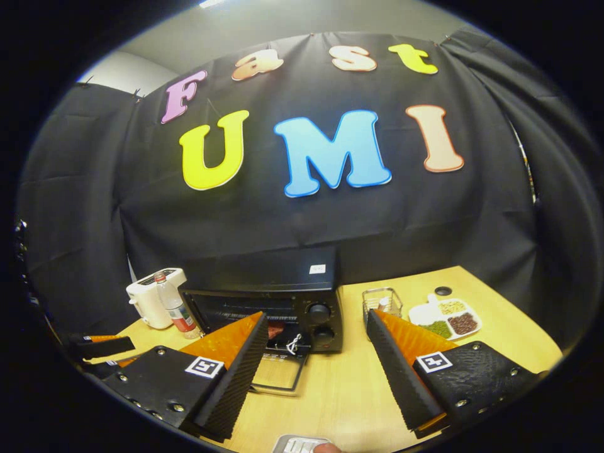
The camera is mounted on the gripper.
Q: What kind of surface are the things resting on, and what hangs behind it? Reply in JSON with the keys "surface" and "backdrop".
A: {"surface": "light wooden table", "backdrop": "black curtain"}
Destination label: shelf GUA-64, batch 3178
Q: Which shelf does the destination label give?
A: The label gives shelf GUA-64.
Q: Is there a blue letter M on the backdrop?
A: Yes, a blue letter M is on the backdrop.
Q: Please report the distance between the lens and the spot at pixel (413, 361).
A: Looking through the camera, the spot at pixel (413, 361) is about 0.064 metres away.
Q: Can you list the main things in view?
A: I can see a black toaster oven, a white appliance, a bottle, a wire basket, a white divided dish with food in it, colorful letters on a black curtain, and the gripper's jaws.
Q: Check: the oven at (260, 270) nearer than 0.2 metres to camera?
A: no
Q: How far does the camera sit from the spot at pixel (414, 329)?
A: The spot at pixel (414, 329) has a depth from the camera of 0.095 metres.
Q: Who's farther from the camera here, the spot at pixel (413, 314) or the spot at pixel (323, 321)?
A: In this photo, of the spot at pixel (413, 314) and the spot at pixel (323, 321), the more distant one is the spot at pixel (413, 314).
